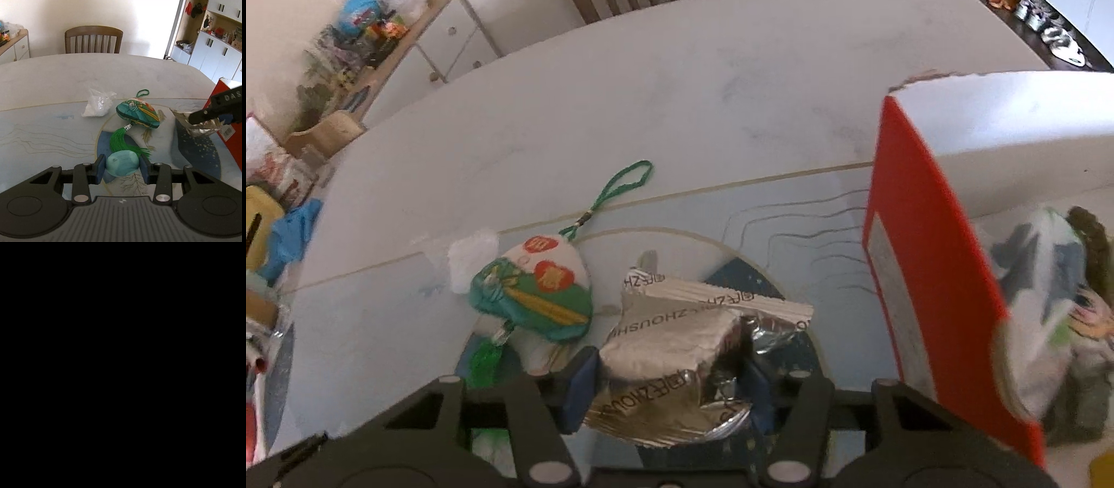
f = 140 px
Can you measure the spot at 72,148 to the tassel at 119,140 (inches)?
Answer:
3 in
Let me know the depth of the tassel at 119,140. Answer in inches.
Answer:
9 in
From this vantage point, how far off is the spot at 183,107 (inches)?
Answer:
13 in
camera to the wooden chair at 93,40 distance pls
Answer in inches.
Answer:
38 in
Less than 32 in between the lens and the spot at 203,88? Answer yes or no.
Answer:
yes
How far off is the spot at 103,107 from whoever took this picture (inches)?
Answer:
10 in
